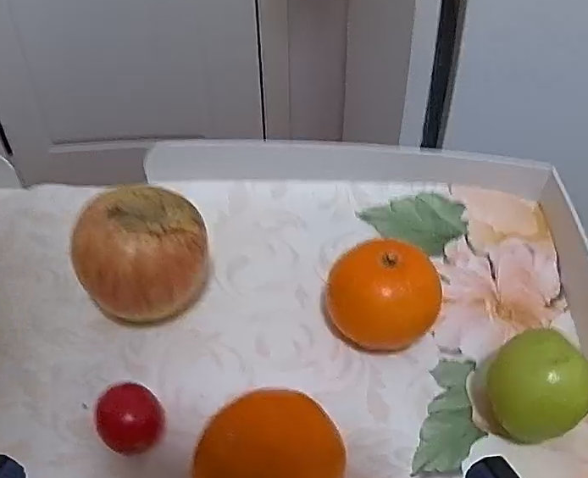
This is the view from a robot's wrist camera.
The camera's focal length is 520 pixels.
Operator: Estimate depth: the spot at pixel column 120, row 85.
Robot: roughly 47 in
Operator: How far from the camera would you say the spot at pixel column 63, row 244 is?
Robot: roughly 12 in
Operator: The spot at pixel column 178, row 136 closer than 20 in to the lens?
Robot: no
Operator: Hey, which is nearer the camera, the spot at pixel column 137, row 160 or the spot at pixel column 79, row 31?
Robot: the spot at pixel column 79, row 31
